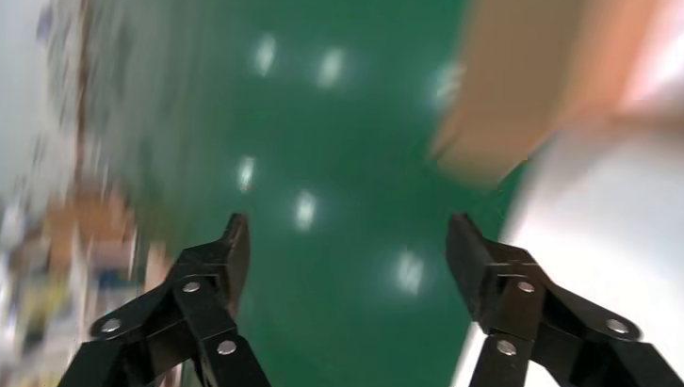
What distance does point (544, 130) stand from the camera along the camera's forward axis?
0.277 meters

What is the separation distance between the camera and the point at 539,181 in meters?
0.280

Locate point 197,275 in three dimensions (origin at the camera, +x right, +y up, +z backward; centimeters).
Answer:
(-4.3, -2.4, -11.9)

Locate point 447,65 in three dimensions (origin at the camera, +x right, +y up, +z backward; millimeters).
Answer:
(83, 101, -332)

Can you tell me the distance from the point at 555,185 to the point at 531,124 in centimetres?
4.4

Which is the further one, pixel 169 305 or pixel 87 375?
pixel 169 305

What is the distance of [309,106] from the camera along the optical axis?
1.555ft

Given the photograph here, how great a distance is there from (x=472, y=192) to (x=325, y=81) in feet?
0.703

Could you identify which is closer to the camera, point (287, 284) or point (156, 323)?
point (156, 323)

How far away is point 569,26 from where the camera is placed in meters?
0.261

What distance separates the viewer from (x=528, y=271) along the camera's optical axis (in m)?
0.126

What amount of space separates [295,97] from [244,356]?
437 millimetres

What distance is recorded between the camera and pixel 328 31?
1.454 ft

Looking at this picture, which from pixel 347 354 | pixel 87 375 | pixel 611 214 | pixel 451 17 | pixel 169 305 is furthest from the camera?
pixel 347 354

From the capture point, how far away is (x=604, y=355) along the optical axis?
0.098 meters

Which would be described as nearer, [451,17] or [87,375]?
[87,375]

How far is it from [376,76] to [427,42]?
0.203 feet

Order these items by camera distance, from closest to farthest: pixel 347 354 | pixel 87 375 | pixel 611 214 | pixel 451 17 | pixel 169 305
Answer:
pixel 87 375 < pixel 169 305 < pixel 611 214 < pixel 451 17 < pixel 347 354

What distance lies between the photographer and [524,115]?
0.936ft

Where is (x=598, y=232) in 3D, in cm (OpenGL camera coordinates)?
(15.6, -2.4, -25.4)

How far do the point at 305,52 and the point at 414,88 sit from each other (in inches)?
6.79

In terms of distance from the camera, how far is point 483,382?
81mm

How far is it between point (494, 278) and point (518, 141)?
0.191 m
